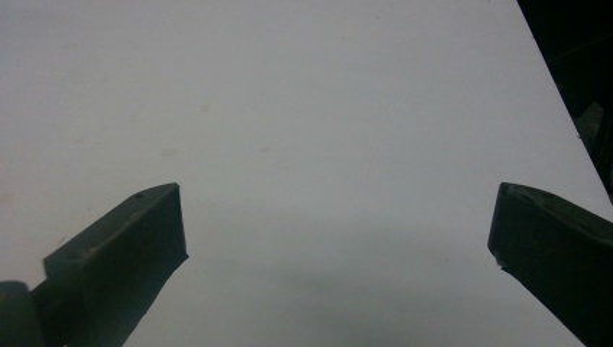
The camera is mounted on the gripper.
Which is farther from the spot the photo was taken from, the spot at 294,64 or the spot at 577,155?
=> the spot at 294,64
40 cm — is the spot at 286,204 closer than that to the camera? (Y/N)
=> Y
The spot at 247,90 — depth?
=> 23 cm
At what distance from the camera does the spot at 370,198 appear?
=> 17 cm
